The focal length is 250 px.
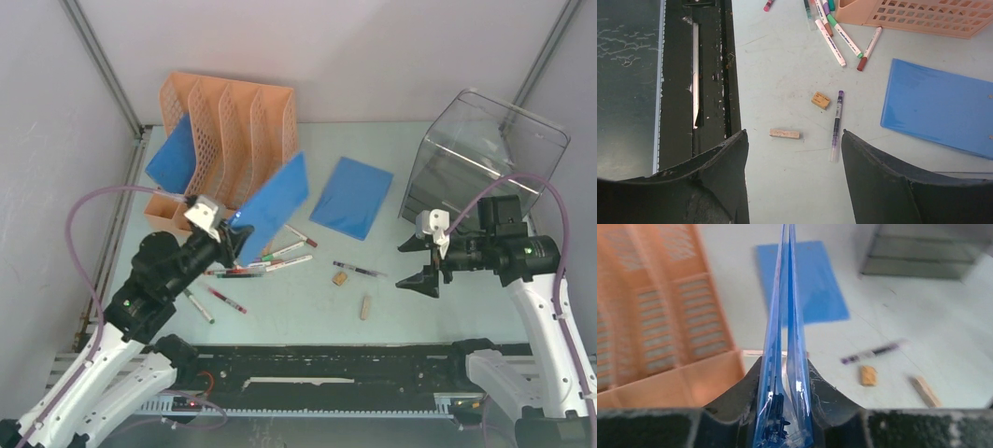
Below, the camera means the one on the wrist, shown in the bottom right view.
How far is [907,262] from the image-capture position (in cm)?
55.3

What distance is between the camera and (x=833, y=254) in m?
0.618

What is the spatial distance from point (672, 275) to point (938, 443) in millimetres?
554

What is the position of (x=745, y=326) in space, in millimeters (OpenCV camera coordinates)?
(-96, -19, 487)

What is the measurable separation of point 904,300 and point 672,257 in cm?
48.3

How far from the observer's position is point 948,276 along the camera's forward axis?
58.9 cm

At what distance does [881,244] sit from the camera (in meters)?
0.508

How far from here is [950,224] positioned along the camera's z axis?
471mm

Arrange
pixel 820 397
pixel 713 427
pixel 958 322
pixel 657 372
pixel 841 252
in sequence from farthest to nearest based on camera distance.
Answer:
pixel 841 252 → pixel 958 322 → pixel 657 372 → pixel 820 397 → pixel 713 427

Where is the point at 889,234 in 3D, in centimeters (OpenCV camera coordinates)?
(18.1, -19.5, 48.9)

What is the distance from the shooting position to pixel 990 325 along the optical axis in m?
0.535

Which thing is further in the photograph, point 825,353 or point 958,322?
point 958,322

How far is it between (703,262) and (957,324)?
0.537 meters

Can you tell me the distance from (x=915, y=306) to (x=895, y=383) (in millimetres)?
198

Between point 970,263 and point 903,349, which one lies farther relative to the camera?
point 970,263

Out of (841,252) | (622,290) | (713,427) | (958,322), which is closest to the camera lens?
(713,427)

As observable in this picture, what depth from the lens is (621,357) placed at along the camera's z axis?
1.224 feet

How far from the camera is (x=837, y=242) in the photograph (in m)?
0.645

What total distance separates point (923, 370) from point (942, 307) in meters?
0.176

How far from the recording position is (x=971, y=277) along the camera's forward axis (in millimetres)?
609

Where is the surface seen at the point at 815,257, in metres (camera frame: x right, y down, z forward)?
(0.047, -0.185, 0.597)

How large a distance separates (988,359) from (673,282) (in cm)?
63.5
